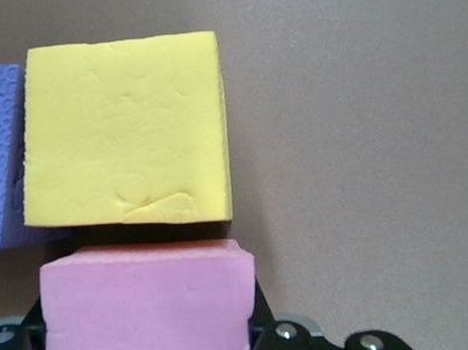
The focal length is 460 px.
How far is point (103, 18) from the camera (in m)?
0.219
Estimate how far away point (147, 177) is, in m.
0.141
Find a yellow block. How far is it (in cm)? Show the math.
Location: (127, 115)
Endpoints: (25, 133), (225, 126)
Apparent span = sqrt((225 - 25)^2 + (133 - 126)^2) = 200 px
Real span: about 6.4 cm
Distance = focal length * real span / apparent span = 460 * 6.4 / 200 = 14.7 cm
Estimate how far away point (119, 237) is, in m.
0.197
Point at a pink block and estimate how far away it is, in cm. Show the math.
Location: (145, 319)
Endpoints: (46, 324), (246, 324)
Apparent span = 246 - 46 = 200 px
Real span: about 5.3 cm
Distance = focal length * real span / apparent span = 460 * 5.3 / 200 = 12.2 cm
